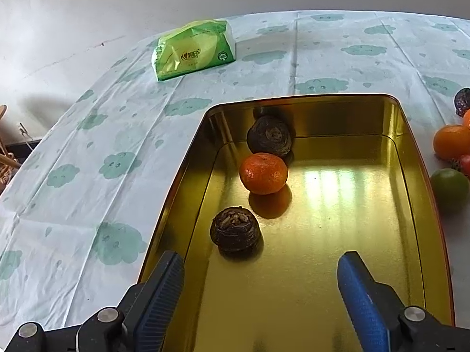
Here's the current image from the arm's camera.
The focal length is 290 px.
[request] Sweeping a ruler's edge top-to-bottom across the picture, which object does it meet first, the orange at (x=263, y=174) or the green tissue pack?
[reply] the green tissue pack
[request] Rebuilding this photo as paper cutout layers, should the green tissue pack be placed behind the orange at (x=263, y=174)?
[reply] yes
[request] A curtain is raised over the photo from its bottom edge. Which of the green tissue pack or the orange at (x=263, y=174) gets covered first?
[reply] the orange
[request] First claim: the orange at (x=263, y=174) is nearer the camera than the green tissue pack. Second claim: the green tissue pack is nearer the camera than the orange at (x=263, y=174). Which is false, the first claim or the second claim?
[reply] the second claim
